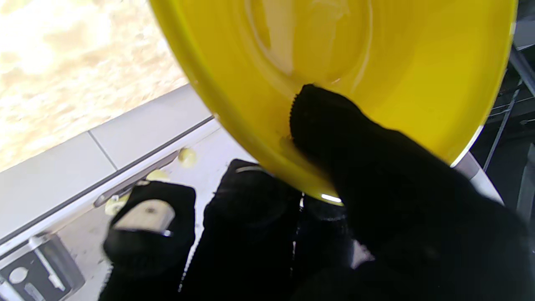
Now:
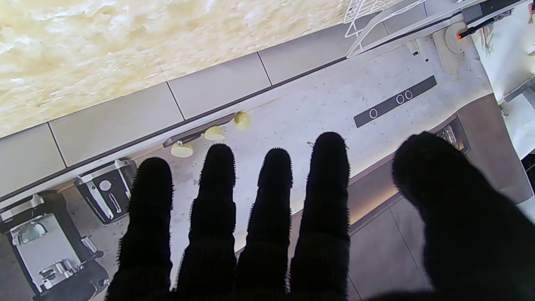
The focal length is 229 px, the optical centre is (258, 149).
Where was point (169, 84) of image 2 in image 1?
[92, 133]
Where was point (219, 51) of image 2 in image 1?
[143, 87]
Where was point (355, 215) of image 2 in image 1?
hidden
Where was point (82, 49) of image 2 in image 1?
out of view
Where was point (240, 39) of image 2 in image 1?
[163, 70]
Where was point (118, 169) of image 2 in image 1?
[36, 250]
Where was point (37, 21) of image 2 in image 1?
out of view
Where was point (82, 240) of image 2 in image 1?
out of view
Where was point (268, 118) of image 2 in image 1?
[216, 149]
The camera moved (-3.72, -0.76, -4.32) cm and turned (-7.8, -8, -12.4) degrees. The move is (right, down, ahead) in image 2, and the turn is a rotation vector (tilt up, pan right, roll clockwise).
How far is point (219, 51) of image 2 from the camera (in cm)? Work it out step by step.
Match in image 1: (143, 87)
Lens distortion: small
Without the rotation = (143, 87) rotated by (7.8, 8, 12.4) degrees = (194, 36)
Disparity in x = 194 − 219 = -25 px
Pixels from centre = 194 − 258 = -64 px
Depth = (focal length × move right − pixels from centre × move ahead) / disparity = (229 × (-3.72) − (-64) × (-4.32)) / (-25) = (-851.88 − 276.48) / (-25) = -1128.36 / (-25) = 45.1 cm
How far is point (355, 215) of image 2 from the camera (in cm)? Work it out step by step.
Match in image 1: hidden, so can't triangulate
Depth by eye ≈ 68.2 cm
